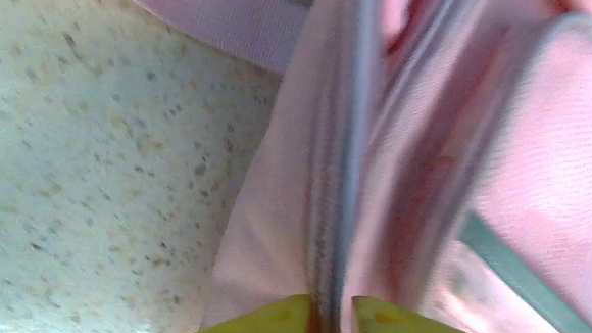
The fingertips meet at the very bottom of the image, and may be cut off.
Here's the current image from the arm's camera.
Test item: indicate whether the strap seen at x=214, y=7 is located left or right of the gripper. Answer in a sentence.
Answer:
Aligning the TCP with the strap seen at x=214, y=7 requires a shift to the left.
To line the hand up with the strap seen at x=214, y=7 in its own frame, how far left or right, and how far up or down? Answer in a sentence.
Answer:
Aligning the claw with the strap seen at x=214, y=7 in the gripper frame takes 4 cm to the left and 6 cm up.
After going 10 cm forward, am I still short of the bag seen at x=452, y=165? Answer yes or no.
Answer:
no
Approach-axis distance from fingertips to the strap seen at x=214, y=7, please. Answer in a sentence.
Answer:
The gripper's remaining advance to be level with the strap seen at x=214, y=7 is 9 cm.
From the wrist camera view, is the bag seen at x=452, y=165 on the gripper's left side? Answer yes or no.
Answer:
no
